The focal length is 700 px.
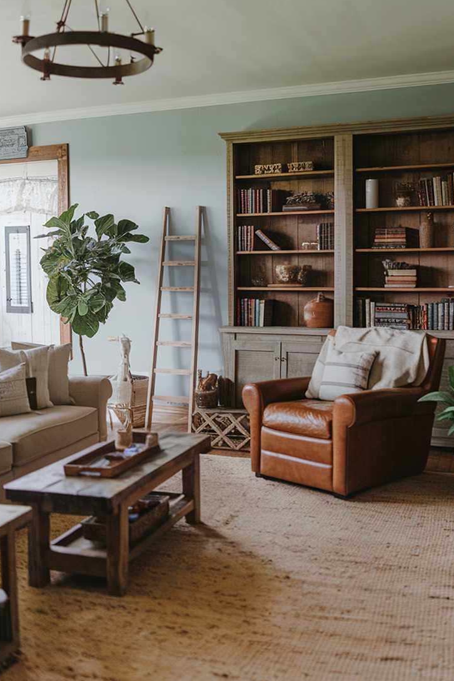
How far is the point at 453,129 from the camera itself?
17.5ft

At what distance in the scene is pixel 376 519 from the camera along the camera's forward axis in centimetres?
370

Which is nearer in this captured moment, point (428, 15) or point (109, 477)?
point (109, 477)

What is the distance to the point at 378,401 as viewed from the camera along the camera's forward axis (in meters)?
4.00

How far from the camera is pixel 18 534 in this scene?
3.61 meters

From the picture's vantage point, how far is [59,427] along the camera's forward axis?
4.03 metres

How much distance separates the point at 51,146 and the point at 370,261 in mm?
3331

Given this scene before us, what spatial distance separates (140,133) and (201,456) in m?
3.11

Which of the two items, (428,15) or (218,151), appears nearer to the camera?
(428,15)

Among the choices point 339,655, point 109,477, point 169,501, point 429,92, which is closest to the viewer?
point 339,655

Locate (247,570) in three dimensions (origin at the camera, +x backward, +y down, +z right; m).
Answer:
(-3.10, 1.00, 0.09)

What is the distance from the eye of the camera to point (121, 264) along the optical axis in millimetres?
6051

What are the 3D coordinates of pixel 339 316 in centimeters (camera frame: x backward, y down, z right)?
(-549, -19, 88)

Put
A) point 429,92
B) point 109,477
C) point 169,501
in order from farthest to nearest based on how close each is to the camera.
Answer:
1. point 429,92
2. point 169,501
3. point 109,477

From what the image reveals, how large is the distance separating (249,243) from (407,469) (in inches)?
94.8

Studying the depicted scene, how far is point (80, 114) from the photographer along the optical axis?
21.6ft

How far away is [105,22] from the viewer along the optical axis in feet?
9.13

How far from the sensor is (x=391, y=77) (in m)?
5.44

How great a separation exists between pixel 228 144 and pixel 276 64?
0.85 metres

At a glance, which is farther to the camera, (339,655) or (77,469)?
(77,469)

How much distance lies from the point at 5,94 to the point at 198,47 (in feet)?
7.03

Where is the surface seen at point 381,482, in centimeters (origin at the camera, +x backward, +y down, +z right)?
(-417, 84, 92)

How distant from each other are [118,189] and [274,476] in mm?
3425
